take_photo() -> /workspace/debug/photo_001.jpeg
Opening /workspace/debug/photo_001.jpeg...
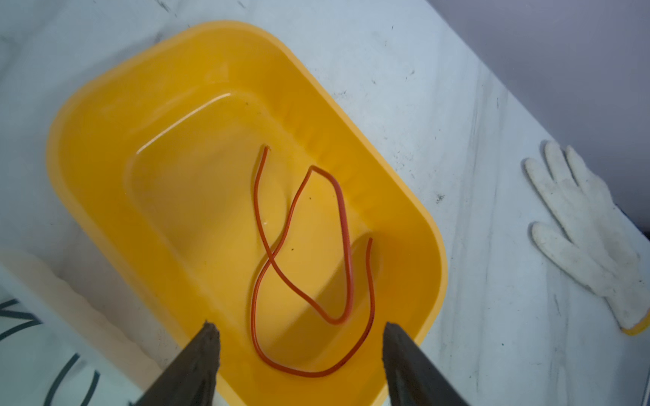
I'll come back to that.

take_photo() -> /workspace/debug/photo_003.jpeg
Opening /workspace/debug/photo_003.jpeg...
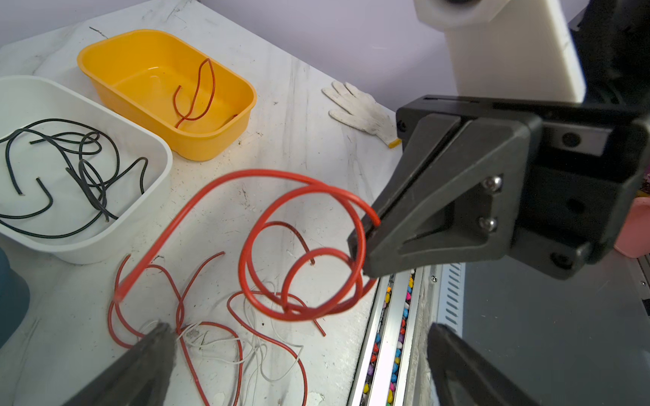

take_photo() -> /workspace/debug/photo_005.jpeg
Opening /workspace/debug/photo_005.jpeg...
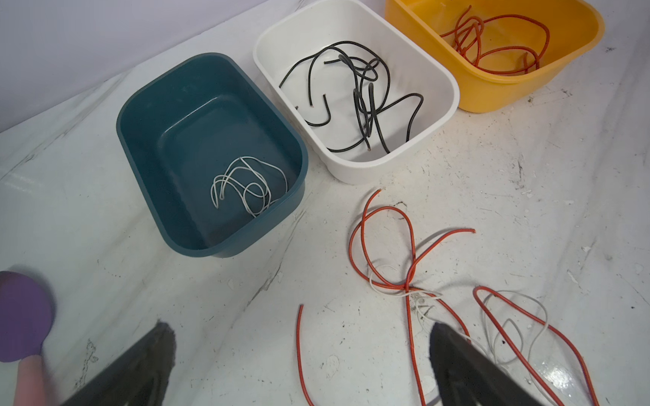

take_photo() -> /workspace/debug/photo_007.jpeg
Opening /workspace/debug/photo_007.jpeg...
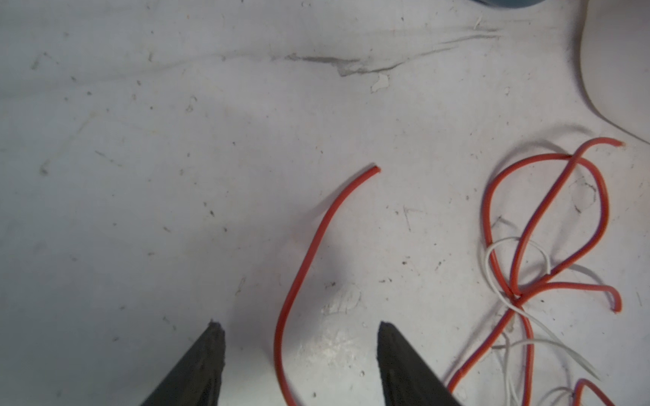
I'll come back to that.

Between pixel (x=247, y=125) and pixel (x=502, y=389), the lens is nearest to pixel (x=247, y=125).
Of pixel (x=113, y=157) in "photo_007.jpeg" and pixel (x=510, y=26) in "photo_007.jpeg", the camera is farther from pixel (x=510, y=26) in "photo_007.jpeg".
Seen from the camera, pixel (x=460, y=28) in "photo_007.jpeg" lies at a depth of 5.1 inches.
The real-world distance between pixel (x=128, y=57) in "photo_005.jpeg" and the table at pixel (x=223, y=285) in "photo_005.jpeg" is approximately 17.5 inches.
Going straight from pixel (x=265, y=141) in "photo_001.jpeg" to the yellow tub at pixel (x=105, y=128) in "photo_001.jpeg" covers 4.5 inches.
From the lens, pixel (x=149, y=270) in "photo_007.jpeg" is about 3.5 inches away.
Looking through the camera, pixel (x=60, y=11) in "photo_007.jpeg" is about 3.0 inches away.
